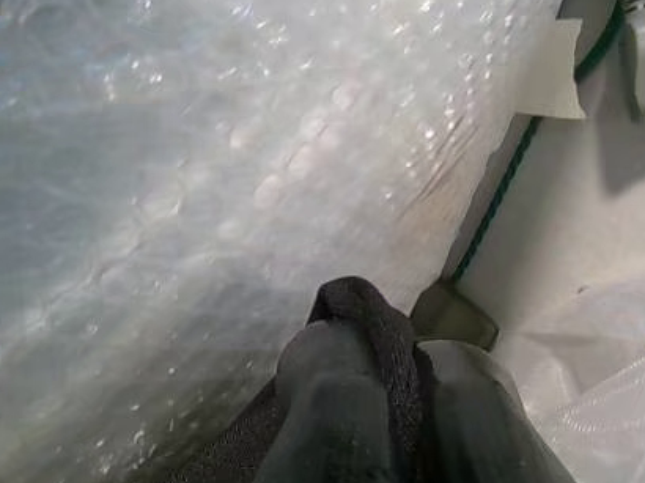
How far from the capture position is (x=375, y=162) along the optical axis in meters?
0.163

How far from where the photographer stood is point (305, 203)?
15.0 cm

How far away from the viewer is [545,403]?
16.80 inches

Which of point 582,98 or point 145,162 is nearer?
point 145,162

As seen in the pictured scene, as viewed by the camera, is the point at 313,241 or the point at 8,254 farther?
the point at 313,241

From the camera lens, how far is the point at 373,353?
0.083m

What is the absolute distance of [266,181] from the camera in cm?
13.7

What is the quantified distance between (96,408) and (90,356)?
14mm

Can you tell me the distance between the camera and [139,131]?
0.102 m

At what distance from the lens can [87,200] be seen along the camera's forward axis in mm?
102

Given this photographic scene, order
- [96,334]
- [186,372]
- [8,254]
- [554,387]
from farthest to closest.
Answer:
[554,387] > [186,372] > [96,334] > [8,254]

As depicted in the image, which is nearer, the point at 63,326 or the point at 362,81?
the point at 63,326

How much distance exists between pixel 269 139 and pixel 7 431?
74 mm

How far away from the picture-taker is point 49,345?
0.113 m

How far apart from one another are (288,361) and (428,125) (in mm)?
101

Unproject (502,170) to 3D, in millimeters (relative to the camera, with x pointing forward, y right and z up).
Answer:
(440, 123, 48)

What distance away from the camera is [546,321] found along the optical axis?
1.430ft

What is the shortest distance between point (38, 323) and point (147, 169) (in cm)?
3.2

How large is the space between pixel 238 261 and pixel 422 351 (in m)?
0.068

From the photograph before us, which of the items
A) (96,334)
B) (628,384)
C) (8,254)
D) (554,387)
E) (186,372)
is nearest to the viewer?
(8,254)

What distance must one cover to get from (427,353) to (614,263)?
37.0 centimetres

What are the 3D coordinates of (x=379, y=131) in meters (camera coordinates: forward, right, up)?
(0.158, 0.014, 0.026)

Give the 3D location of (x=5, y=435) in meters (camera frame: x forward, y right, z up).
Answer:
(0.115, -0.058, -0.035)
